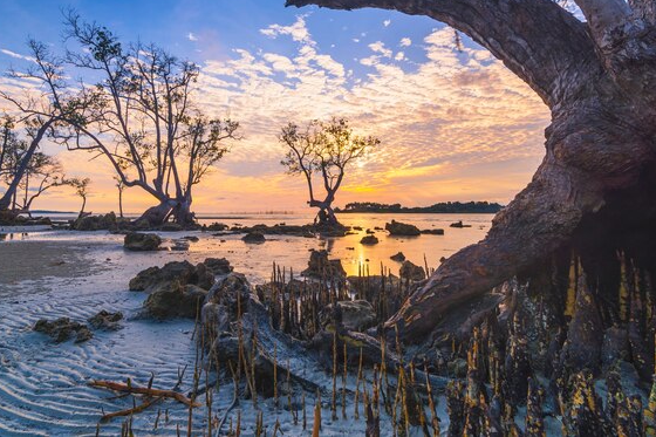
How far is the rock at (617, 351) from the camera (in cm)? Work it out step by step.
Edge pixels: (615, 326), (615, 367)
Actual span ≈ 32.0 cm
Span in the image = 367 - 326 = 41 px
Focal length ≈ 380 px
Depth = focal length · actual span / span in the image = 380 · 32.0 / 41 = 296.6 cm
